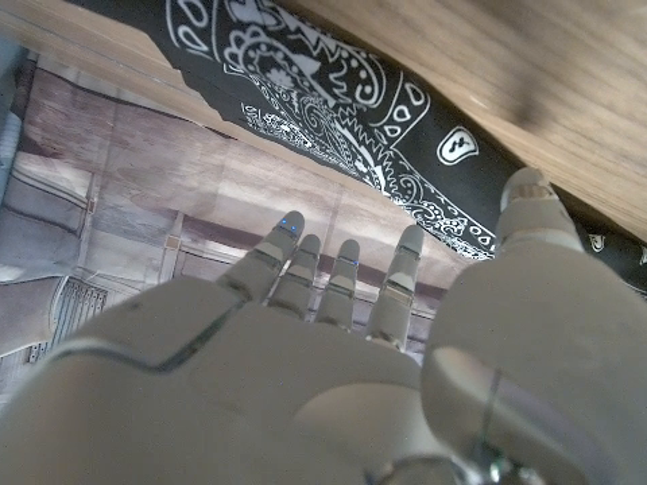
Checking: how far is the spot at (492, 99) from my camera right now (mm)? 117 millimetres
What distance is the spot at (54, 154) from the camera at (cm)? 63.8 centimetres
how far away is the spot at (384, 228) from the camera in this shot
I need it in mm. 664 millimetres
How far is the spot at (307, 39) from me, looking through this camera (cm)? 11.9 centimetres
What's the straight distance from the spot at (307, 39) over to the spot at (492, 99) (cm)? 7.6 centimetres
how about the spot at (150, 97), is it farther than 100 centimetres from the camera nope
